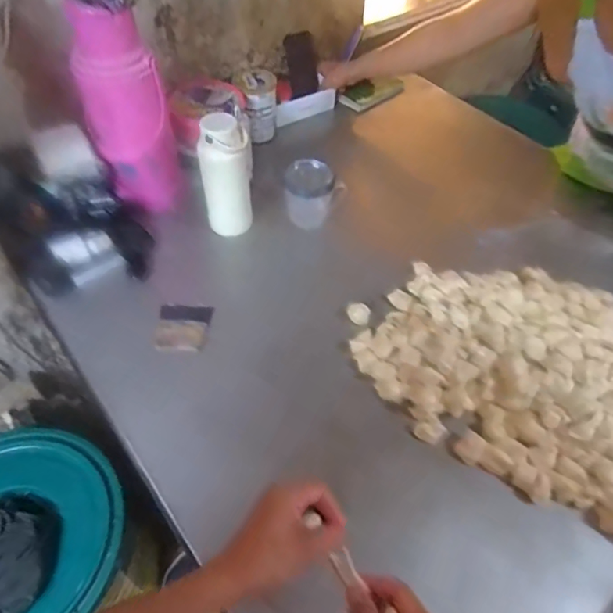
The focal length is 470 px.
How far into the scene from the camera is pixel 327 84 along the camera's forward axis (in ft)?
3.848

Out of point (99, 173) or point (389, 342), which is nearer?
point (389, 342)

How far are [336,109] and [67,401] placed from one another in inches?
37.78

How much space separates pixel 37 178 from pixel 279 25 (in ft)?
2.144

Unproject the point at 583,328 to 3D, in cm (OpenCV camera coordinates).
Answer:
(43.1, 3.5, 73.5)

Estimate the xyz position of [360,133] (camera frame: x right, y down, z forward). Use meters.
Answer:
(0.144, -0.467, 1.275)

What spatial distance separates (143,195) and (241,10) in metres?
0.465

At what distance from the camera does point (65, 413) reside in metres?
1.072

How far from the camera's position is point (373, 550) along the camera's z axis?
28.10 inches

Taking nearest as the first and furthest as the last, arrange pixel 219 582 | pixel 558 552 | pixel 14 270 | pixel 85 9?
pixel 219 582 → pixel 558 552 → pixel 85 9 → pixel 14 270

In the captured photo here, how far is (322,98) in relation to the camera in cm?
117.1

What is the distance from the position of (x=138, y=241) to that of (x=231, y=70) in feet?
1.561

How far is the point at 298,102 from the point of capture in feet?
3.731

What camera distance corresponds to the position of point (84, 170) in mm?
866

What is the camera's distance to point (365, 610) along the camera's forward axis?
39.9 cm

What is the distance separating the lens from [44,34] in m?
0.856

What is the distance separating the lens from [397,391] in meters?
0.749

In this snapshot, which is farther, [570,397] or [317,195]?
[317,195]

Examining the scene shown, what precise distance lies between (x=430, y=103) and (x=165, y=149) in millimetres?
797

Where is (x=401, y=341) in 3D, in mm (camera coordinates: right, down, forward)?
(155, 57, 773)

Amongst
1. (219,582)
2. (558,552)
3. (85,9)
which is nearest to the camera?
(219,582)

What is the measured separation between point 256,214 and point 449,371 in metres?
0.541

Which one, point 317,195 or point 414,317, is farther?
point 317,195
